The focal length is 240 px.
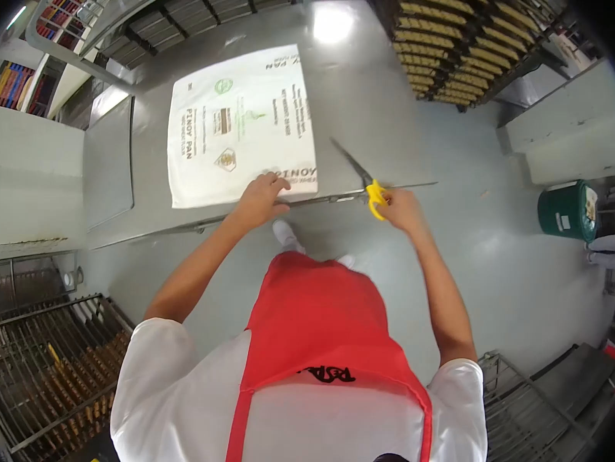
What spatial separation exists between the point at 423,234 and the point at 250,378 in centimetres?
36.2

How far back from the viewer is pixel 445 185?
54.00 inches

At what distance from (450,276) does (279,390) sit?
34.3 centimetres

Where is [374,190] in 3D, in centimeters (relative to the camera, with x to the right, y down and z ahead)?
(15.0, -9.1, 51.3)

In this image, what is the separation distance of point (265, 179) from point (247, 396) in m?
0.41

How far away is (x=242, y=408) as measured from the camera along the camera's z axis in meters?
0.16

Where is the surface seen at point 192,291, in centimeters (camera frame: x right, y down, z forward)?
(-20.2, 10.5, 37.1)

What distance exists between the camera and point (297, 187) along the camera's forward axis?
0.54 meters

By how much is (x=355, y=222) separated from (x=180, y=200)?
107.7 cm

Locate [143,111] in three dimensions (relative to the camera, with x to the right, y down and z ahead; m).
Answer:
(-0.578, -0.440, 0.614)

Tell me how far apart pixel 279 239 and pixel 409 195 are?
1.10m

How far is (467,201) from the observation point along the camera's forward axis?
136.5 centimetres

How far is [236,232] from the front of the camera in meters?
0.42

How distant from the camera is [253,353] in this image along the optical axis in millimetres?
228

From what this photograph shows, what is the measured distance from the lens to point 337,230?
4.595 feet

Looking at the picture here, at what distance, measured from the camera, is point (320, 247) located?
4.551ft

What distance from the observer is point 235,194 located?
1.889 ft
